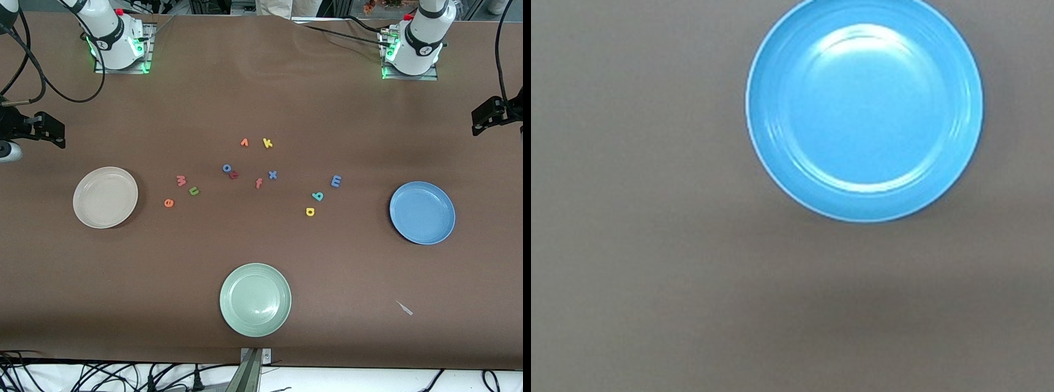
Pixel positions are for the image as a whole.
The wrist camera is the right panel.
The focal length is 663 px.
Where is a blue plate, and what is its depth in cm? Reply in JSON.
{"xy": [865, 102], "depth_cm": 56.8}
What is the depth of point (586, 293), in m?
0.61
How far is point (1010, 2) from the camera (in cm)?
56.0
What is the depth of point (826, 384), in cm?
61.5
